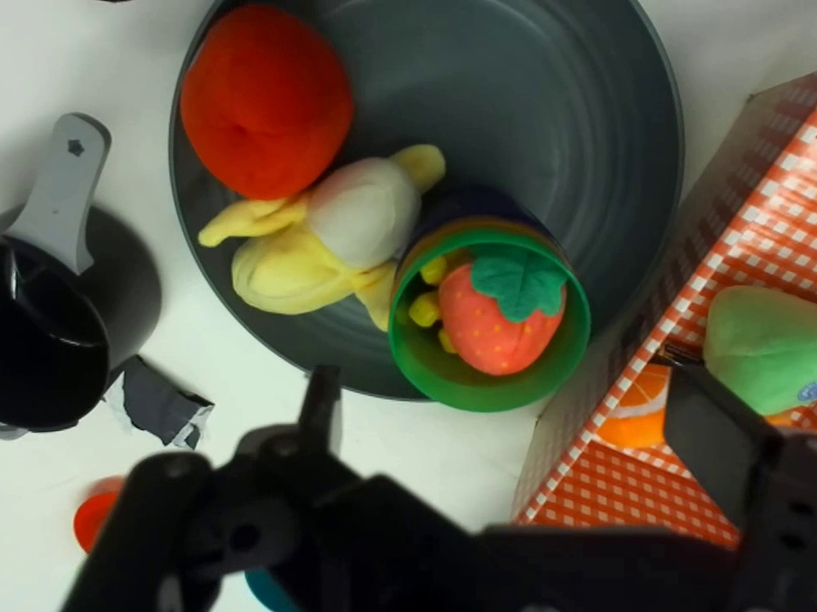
- If the green toy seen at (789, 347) were slid straight up to the top edge of the photo, would it still be in the right half?
- Yes
- If a scanner read the photo column by column starting from the left, which would it reach first: the green cup or the green toy?
- The green cup
